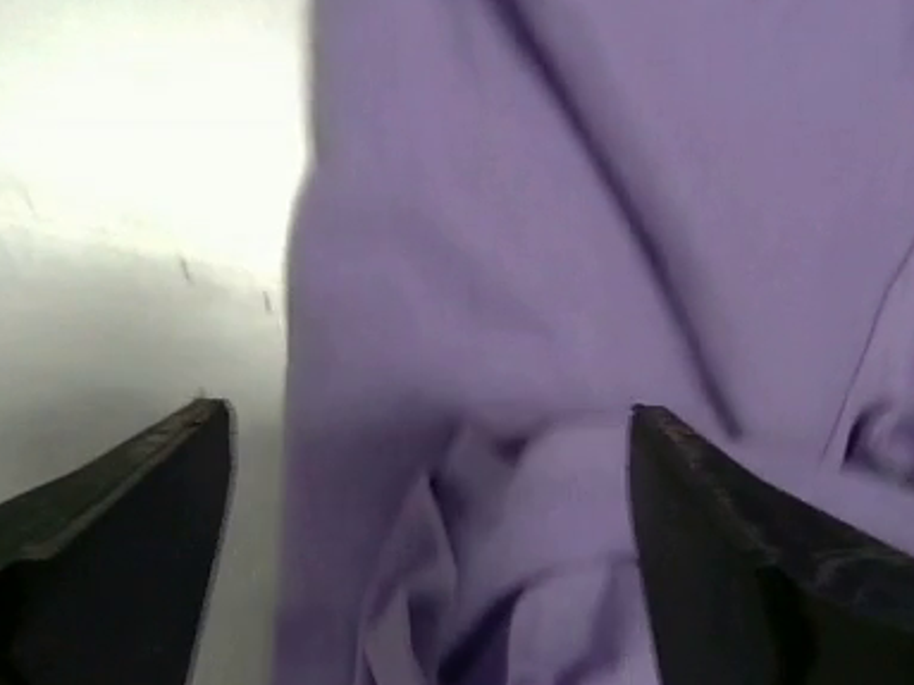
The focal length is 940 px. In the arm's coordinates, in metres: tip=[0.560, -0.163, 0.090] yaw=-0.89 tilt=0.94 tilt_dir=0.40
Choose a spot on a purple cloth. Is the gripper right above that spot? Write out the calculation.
Purple cloth: pixel (719, 36)
Going straight down, the gripper lands at: (325, 392)
Error right in the image ≈ 0.105 m
Error up in the image ≈ 0.093 m
Image right, in the arm's axes = (cos(yaw), sin(yaw)) = (cos(-0.89), sin(-0.89)) = (0.629, -0.777)
Image up, in the arm's axes = (-sin(yaw), cos(yaw)) = (0.777, 0.629)
Move = error right * image right + error up * image up = 0.105 * (0.629, -0.777) + 0.093 * (0.777, 0.629) = (0.138, -0.023) m
New position = tip + move = (0.560, -0.163) + (0.138, -0.023) = (0.698, -0.186) m
Distance to move = sqrt(0.138^2 + (-0.023)^2) = 0.140 m
Lined up (within 0.02 m)? 0.140 >= 0.02, so no
